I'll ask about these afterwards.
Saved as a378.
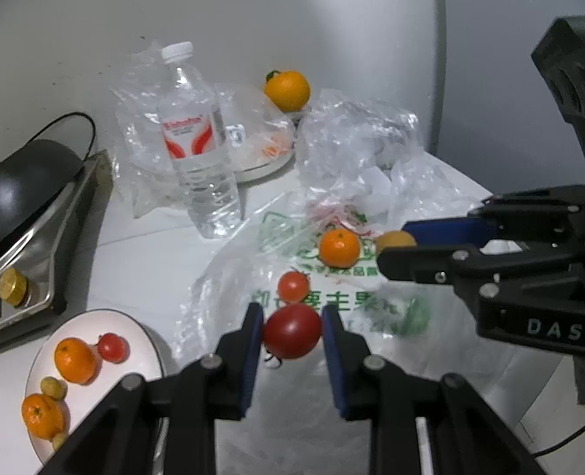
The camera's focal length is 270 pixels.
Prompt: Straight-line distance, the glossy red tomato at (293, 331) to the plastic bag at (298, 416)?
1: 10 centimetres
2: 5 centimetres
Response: 1: 10 centimetres

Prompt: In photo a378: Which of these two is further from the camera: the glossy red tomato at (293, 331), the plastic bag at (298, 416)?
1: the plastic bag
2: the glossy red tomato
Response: 1: the plastic bag

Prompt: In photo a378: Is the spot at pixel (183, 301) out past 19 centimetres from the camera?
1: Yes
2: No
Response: 1: Yes

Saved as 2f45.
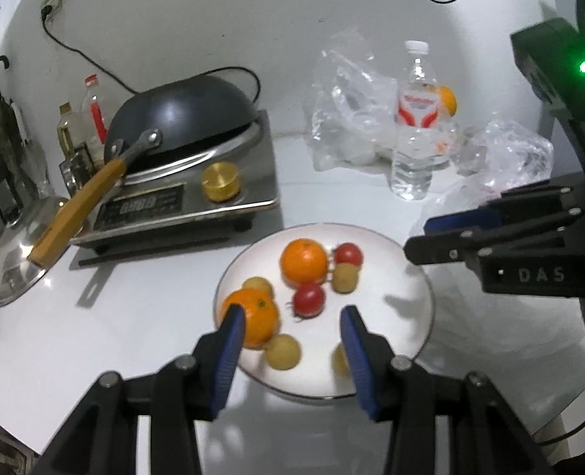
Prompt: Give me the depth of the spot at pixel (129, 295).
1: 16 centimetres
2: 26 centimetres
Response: 2: 26 centimetres

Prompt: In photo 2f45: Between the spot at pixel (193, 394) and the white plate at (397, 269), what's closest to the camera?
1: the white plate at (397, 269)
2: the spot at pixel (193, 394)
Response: 2: the spot at pixel (193, 394)

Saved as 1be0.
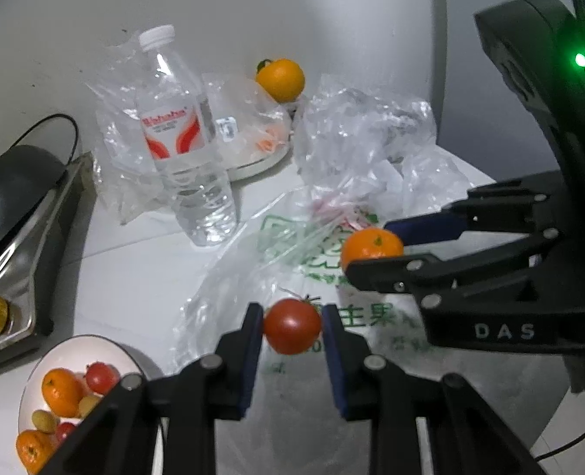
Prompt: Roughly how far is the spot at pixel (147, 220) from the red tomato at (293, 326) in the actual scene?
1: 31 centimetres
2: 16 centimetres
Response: 1: 31 centimetres

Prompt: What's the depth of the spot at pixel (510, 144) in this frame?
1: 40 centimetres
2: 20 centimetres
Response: 1: 40 centimetres

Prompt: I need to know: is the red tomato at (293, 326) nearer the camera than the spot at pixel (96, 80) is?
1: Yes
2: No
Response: 1: Yes

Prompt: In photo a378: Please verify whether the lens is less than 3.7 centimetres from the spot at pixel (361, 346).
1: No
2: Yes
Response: 1: No

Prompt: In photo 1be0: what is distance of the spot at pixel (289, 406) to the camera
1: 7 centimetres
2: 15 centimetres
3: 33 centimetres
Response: 2: 15 centimetres

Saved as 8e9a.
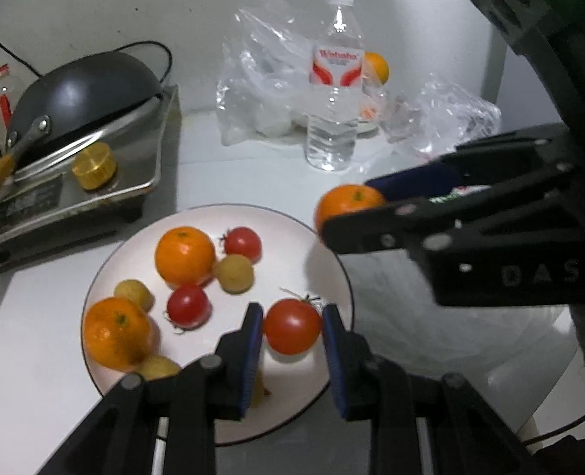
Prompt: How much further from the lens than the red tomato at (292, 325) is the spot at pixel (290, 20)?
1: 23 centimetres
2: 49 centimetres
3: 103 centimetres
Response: 1: 23 centimetres

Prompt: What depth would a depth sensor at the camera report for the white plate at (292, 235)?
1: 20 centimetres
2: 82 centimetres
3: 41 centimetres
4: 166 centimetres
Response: 1: 20 centimetres

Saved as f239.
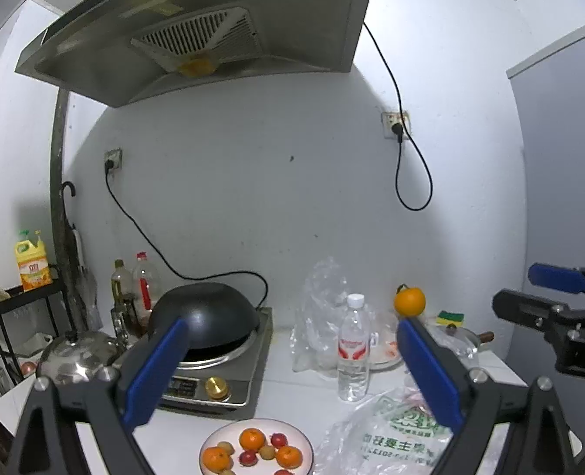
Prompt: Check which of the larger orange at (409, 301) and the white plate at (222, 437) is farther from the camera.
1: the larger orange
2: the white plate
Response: 1: the larger orange

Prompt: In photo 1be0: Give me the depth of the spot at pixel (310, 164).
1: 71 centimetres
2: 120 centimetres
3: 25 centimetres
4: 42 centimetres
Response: 3: 25 centimetres

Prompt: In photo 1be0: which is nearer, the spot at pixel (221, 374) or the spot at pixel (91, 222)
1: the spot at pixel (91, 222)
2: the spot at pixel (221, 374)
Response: 2: the spot at pixel (221, 374)

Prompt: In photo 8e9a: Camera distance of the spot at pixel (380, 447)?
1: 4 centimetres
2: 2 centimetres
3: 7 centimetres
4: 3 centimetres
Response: 1: 4 centimetres

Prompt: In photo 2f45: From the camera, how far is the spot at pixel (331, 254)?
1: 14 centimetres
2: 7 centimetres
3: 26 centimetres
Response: 3: 26 centimetres

